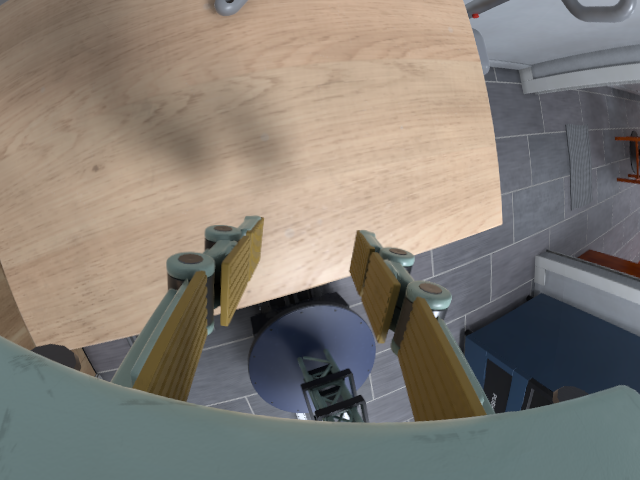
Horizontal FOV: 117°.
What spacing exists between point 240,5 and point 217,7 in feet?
0.074

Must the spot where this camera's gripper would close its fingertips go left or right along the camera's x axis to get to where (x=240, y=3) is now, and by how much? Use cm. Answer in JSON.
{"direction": "left", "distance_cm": 6.8}

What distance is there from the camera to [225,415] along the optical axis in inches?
1.13

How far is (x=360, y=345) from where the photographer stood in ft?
3.697

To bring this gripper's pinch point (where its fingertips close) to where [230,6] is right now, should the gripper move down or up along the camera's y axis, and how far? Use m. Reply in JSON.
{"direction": "up", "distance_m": 0.230}

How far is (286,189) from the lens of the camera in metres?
0.315

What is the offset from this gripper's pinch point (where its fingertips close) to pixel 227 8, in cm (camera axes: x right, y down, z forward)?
(-7.9, -22.8, 2.9)

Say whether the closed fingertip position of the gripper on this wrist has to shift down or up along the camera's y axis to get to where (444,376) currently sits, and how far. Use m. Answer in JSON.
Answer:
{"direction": "down", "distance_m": 0.030}

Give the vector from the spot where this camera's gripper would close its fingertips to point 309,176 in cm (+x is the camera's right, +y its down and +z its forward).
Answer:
(-0.3, -7.6, 11.9)

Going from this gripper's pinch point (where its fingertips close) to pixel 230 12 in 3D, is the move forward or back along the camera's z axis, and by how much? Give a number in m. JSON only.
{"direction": "forward", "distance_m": 0.035}

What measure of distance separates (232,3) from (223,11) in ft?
0.038

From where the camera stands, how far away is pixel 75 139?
24.1 centimetres

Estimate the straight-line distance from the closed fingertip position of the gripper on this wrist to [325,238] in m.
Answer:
0.139

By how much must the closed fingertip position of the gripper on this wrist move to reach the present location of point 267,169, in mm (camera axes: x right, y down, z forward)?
(-45, -81, 106)

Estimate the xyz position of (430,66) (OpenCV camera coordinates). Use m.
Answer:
(0.137, -0.215, 0.330)

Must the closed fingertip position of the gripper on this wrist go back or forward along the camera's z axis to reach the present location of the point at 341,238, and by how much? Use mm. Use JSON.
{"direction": "forward", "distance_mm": 143}

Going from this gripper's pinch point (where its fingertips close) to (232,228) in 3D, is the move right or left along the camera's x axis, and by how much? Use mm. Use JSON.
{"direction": "left", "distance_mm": 42}

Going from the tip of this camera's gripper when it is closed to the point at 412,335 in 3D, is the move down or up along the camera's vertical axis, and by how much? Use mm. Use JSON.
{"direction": "down", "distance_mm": 28}

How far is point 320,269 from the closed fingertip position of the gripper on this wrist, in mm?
146
